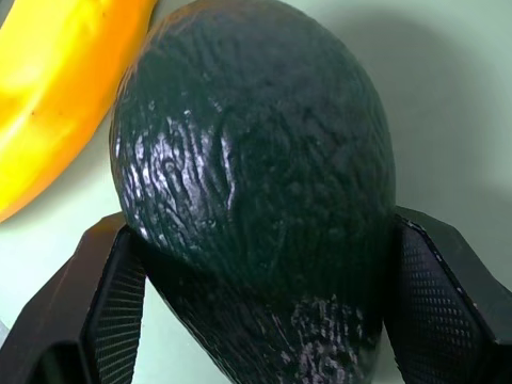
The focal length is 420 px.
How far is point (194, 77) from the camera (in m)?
0.069
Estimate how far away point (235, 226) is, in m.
0.066
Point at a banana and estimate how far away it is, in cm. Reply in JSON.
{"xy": [33, 104], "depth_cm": 12.3}
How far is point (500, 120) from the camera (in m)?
0.098
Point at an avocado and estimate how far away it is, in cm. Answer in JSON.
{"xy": [254, 166], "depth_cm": 6.5}
